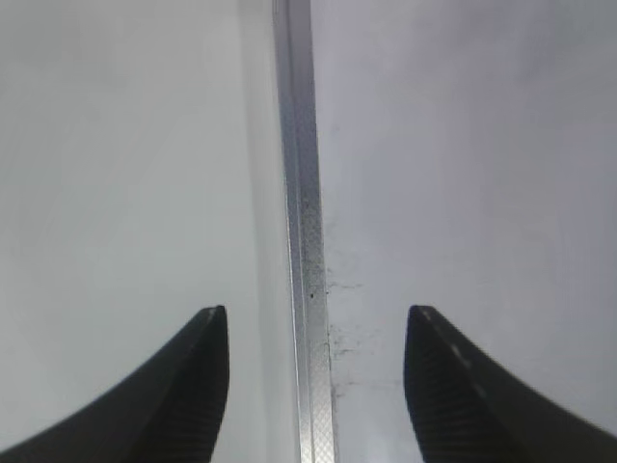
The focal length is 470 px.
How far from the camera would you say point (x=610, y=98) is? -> 23.1 centimeters
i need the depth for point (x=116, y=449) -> 6.4 centimeters
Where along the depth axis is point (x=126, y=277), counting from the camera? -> 23.3 centimeters
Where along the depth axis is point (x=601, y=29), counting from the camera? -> 22.8 centimeters
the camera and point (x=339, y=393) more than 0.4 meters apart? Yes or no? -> no
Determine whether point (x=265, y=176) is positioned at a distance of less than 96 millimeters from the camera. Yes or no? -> no
